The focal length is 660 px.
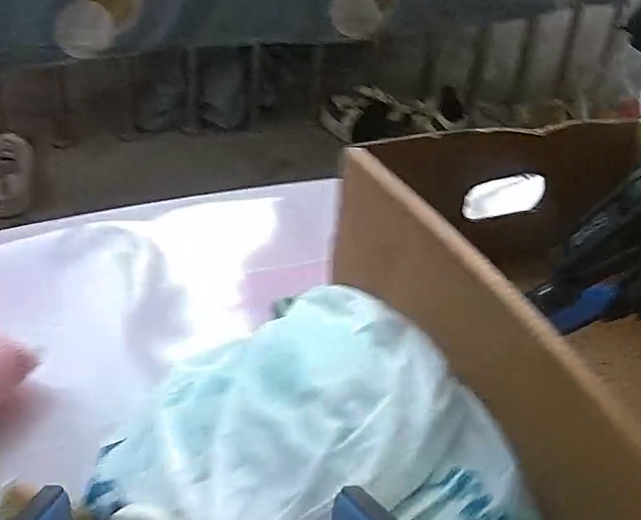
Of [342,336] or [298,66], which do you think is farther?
[298,66]

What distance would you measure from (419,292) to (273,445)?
0.437 feet

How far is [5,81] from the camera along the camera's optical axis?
1318 millimetres

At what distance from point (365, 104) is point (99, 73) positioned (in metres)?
0.601

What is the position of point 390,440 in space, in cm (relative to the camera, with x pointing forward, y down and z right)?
(22.9, 6.3, 2.6)

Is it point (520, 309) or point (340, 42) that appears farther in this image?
point (340, 42)

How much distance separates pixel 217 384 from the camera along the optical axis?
10.86 inches

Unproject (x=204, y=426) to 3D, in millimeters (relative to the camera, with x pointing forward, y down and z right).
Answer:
(262, 68, -47)

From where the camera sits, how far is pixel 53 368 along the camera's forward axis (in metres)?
0.381

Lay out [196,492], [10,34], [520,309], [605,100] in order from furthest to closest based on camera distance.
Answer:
[605,100]
[10,34]
[520,309]
[196,492]

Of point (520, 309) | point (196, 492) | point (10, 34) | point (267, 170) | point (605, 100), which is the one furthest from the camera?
point (605, 100)

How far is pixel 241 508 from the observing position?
21.5 centimetres

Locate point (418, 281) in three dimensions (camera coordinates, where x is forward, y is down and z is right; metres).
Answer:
(0.334, 0.010, 0.049)

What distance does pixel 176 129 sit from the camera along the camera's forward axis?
60.16 inches

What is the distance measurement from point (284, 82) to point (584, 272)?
1334mm

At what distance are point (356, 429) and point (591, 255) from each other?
14.5 cm

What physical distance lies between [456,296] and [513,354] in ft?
0.147

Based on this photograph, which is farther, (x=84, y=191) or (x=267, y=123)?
(x=267, y=123)

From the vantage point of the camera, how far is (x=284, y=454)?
8.80 inches

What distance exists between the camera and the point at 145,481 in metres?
0.248

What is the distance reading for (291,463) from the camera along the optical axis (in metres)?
0.220

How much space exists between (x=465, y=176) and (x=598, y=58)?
1605 mm

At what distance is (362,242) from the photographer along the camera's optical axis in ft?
1.241
